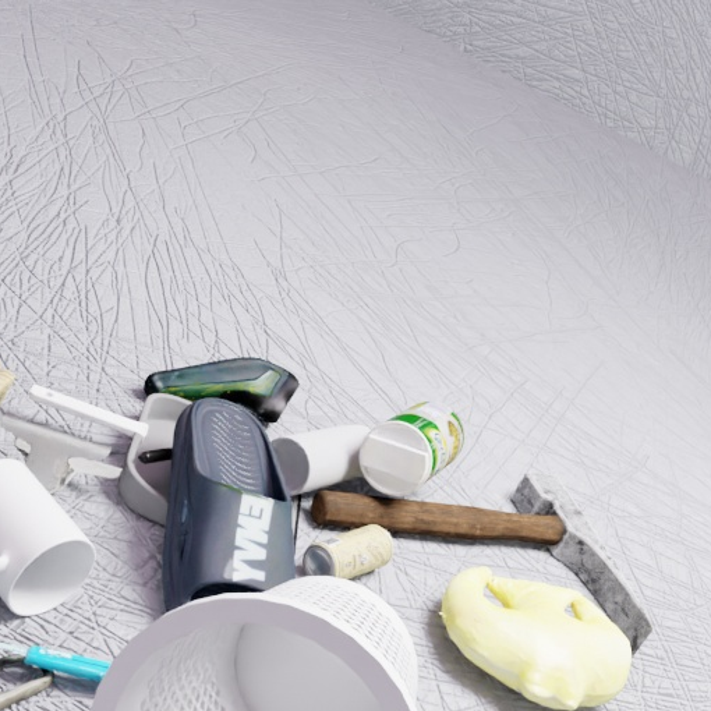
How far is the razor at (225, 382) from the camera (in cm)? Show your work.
Edges: (149, 374), (286, 406)
Actual span across the line of sight: about 13.4 cm
Span in the image = sqrt((286 - 149)^2 + (406 - 374)^2) = 141 px
Focal length: about 1280 px
Depth = focal length * actual span / span in the image = 1280 * 13.4 / 141 = 121.6 cm
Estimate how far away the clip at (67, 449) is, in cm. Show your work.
Edges: (10, 433), (121, 468)
Actual span across the line of sight: about 9.5 cm
Span in the image = sqrt((121 - 10)^2 + (468 - 433)^2) = 116 px
Depth = focal length * actual span / span in the image = 1280 * 9.5 / 116 = 104.8 cm
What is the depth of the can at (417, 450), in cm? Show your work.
Edges: (368, 484), (454, 412)
Actual span across the line of sight: about 10.3 cm
Span in the image = sqrt((454 - 368)^2 + (484 - 412)^2) = 112 px
Depth = focal length * actual span / span in the image = 1280 * 10.3 / 112 = 117.7 cm
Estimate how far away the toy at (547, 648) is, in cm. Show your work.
Edges: (450, 580), (622, 690)
Actual span across the line of sight: about 17.0 cm
Span in the image = sqrt((622 - 450)^2 + (690 - 580)^2) = 204 px
Depth = focal length * actual span / span in the image = 1280 * 17.0 / 204 = 106.7 cm
